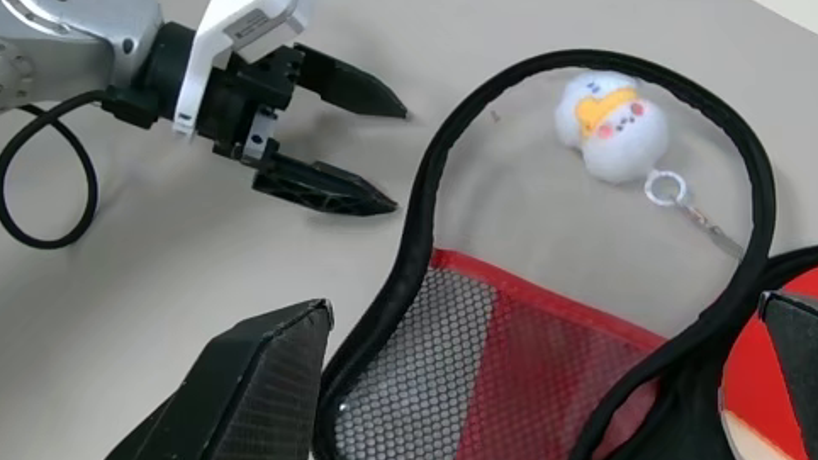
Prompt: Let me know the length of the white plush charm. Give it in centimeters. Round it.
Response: The actual length of the white plush charm is close to 7 centimeters.

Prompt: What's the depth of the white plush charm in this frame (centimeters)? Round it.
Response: The white plush charm lies at roughly 35 centimeters from the camera.

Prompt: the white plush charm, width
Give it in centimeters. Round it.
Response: Width-wise, the white plush charm comes in at 4 centimeters.

